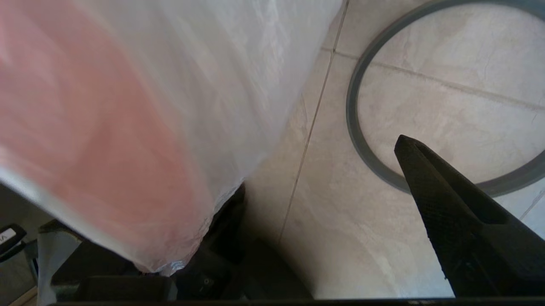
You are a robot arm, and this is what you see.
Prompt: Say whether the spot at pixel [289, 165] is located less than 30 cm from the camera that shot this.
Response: no

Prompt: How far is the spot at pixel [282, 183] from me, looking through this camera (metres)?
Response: 0.470 m

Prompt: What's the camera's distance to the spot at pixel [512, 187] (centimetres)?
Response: 34.2 cm

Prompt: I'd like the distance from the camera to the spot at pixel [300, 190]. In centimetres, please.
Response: 46.4 cm

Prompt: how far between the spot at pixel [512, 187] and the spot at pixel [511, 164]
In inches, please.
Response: 1.3 in

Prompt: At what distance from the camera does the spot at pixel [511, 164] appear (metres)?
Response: 0.332 m

